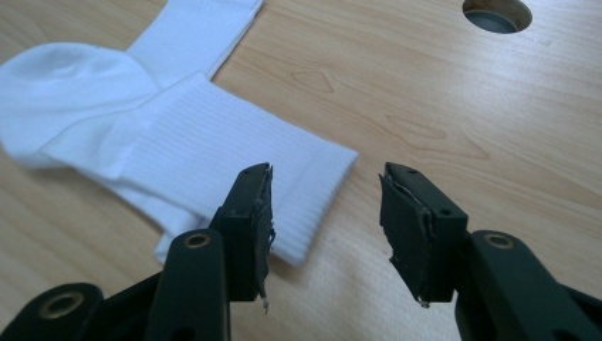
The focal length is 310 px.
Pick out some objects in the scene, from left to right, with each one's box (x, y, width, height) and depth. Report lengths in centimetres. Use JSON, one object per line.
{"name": "white sock", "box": [43, 74, 313, 190], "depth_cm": 16.9}
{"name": "white sock", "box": [126, 0, 135, 88], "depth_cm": 22.6}

